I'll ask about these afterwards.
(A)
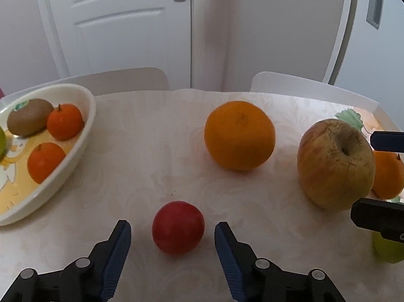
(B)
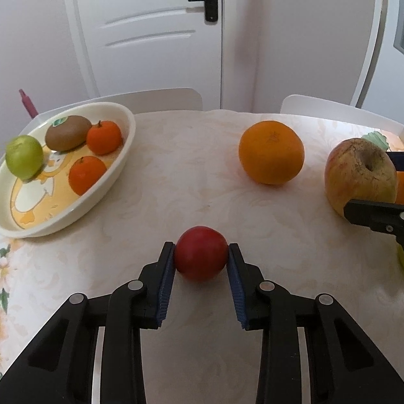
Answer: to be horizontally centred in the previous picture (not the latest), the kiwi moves right.
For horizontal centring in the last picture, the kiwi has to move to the right.
